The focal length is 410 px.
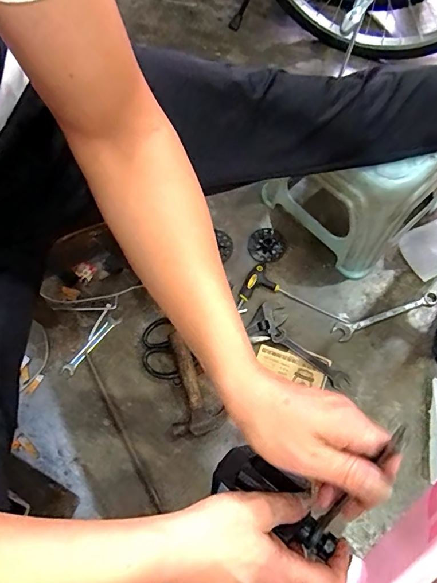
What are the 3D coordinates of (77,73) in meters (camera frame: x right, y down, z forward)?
(-0.092, -0.144, 0.268)

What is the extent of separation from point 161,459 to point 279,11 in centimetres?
106.2

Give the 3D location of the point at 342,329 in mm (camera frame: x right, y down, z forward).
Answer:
(230, 70, 754)

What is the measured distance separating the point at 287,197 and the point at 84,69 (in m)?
0.558

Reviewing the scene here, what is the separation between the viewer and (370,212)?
2.145 ft

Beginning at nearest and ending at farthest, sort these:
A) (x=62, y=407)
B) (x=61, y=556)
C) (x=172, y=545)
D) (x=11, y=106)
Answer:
(x=61, y=556) → (x=172, y=545) → (x=11, y=106) → (x=62, y=407)

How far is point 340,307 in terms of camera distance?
0.772m

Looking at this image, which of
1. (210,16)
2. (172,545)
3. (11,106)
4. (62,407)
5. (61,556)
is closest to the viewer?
(61,556)

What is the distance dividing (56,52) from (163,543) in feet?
1.060

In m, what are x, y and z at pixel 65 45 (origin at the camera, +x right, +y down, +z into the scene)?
(-0.095, -0.152, 0.252)

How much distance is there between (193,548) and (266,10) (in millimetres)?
1173

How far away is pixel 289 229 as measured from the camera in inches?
32.83

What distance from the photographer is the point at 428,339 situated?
0.755 meters

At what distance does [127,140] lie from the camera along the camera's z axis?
1.054 feet

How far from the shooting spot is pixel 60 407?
2.411 ft

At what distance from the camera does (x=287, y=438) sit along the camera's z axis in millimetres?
291

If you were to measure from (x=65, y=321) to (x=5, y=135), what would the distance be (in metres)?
0.480

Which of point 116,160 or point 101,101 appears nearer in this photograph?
point 101,101

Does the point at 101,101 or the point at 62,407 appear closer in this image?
the point at 101,101

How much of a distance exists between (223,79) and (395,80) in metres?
0.264

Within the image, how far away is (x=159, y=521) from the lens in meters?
0.287

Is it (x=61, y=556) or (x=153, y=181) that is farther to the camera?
(x=153, y=181)

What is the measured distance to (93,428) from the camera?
721 millimetres
